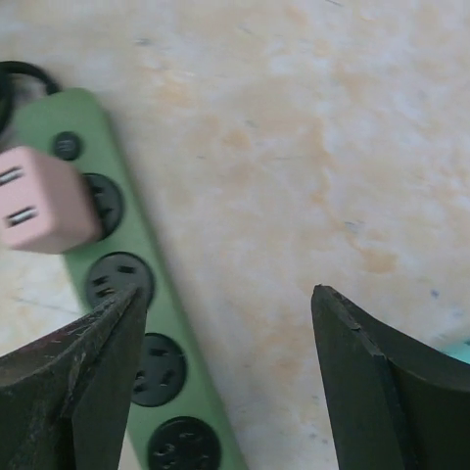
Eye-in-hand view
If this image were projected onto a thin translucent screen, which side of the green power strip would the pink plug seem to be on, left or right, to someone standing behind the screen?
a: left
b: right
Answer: b
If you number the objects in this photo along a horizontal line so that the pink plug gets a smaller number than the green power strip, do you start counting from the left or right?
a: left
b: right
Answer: a
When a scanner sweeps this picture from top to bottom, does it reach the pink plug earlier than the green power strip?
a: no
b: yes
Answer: b
